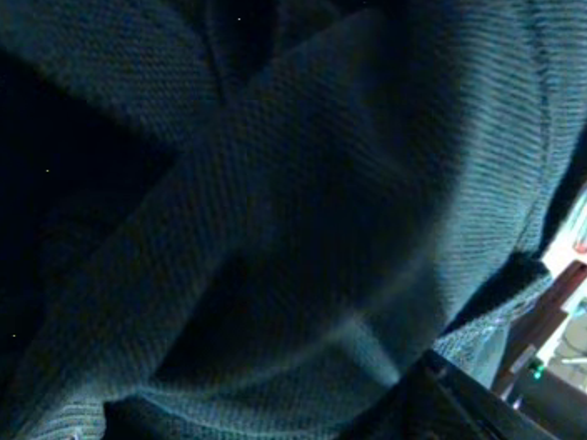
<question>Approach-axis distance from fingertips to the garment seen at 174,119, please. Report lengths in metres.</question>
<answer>About 0.006 metres.</answer>
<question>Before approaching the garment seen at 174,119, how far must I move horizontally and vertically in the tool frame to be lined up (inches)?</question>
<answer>0.4 inches to the left / 1.8 inches up.</answer>
